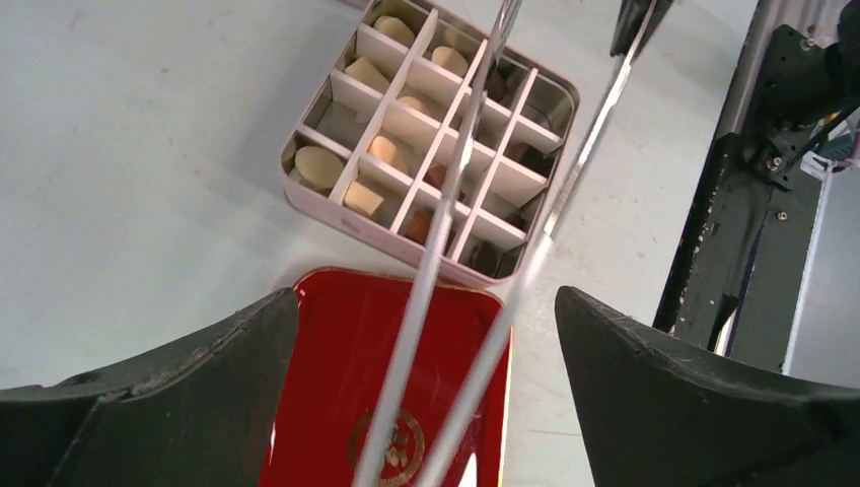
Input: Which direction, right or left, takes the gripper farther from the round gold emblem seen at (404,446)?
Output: right
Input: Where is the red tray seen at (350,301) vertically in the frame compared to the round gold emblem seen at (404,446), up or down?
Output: up
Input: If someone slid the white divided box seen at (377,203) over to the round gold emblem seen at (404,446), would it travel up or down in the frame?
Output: down
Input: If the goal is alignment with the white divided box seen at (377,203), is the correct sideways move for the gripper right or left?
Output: left
